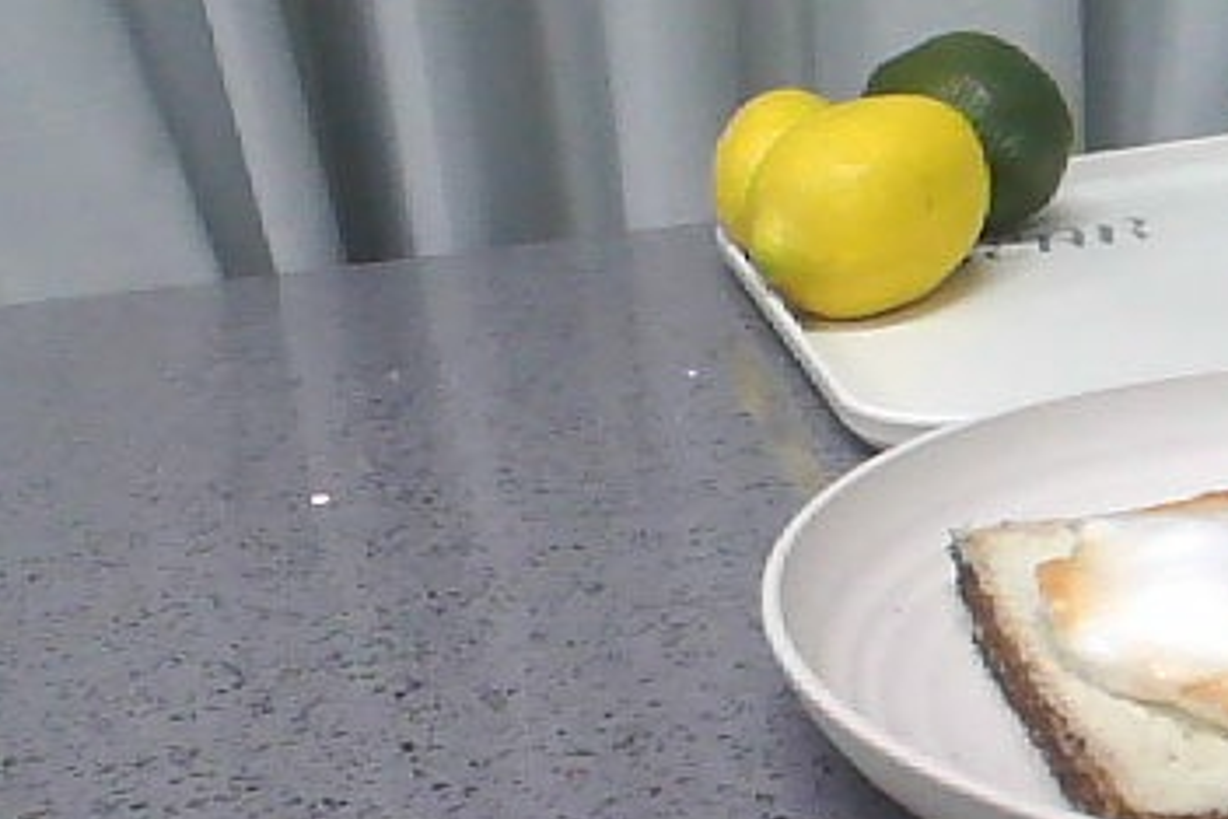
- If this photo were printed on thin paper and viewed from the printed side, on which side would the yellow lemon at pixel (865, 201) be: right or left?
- right
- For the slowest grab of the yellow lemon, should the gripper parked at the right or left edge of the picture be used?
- left
